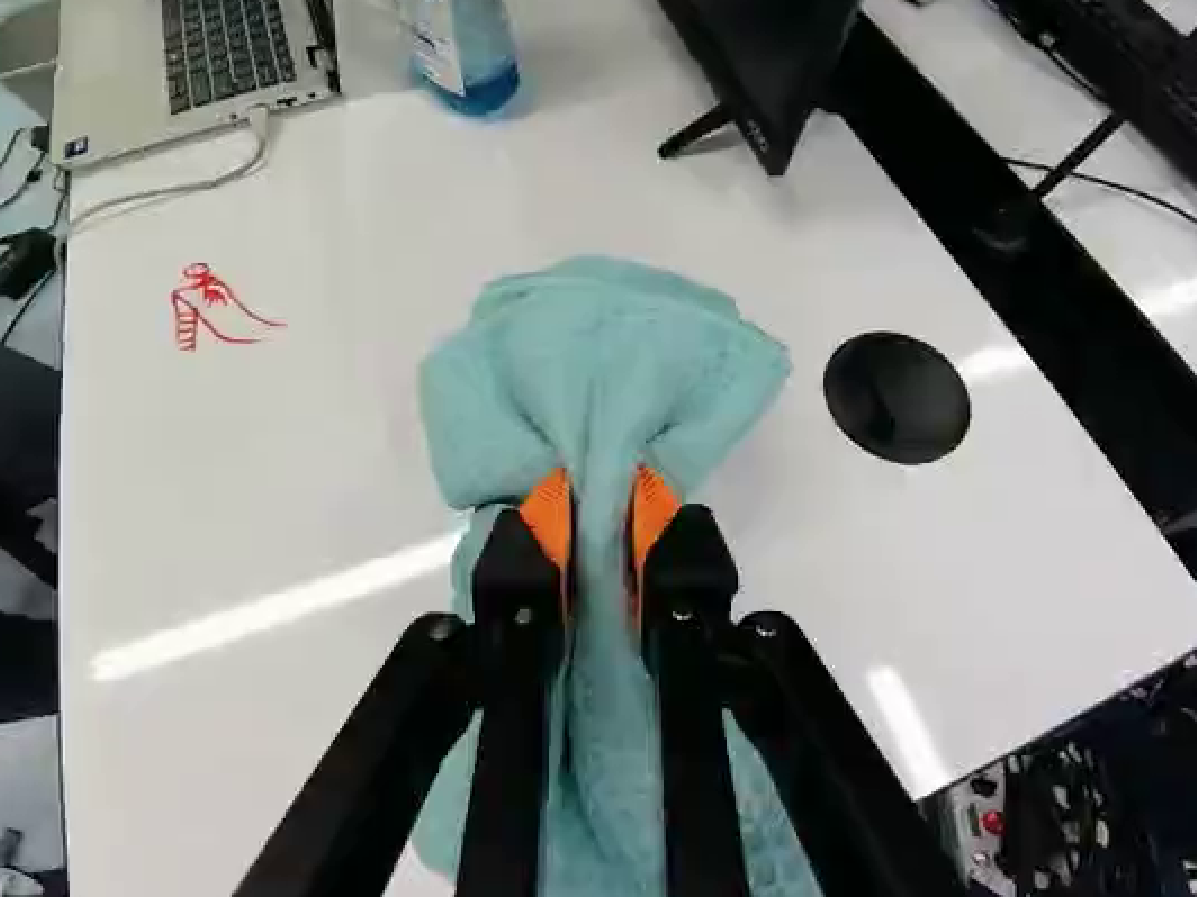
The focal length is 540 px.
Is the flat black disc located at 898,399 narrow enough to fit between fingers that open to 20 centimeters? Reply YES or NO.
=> YES
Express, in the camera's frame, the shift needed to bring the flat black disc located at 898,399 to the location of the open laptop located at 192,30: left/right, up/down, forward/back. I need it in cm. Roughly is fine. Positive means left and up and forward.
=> (54, 32, 13)
